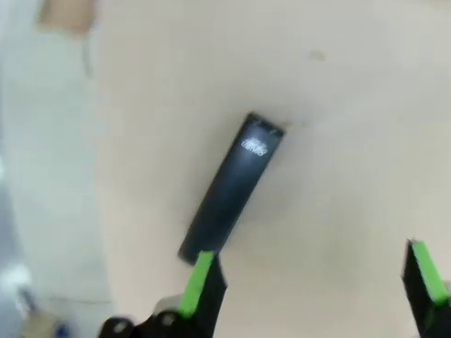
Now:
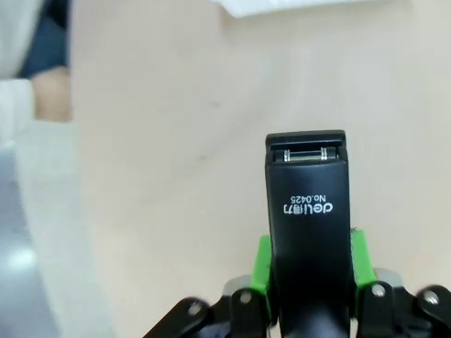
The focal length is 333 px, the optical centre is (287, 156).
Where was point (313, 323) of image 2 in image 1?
moved
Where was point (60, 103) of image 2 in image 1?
[76, 9]
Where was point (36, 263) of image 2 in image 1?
[6, 181]
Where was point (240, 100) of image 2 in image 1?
[355, 60]
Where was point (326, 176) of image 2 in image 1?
moved
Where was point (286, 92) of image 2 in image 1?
[414, 66]
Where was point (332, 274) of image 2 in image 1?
moved
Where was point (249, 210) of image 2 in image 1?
[333, 204]
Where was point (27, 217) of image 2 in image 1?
[4, 130]
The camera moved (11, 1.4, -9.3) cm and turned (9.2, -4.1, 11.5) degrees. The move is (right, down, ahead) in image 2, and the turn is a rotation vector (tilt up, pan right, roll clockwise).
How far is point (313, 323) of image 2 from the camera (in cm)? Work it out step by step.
In image 1: it moved, so can't triangulate
Depth ≈ 11.2 cm
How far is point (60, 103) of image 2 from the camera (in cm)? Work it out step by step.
In image 1: (76, 9)
Lens distortion: too large to triangulate
Depth ≈ 40.8 cm
